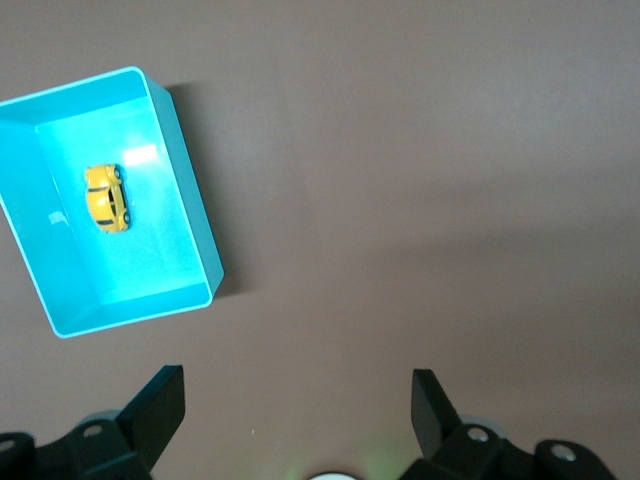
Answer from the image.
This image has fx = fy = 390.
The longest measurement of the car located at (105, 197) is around ten centimetres.
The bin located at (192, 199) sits fifty-six centimetres from the camera.
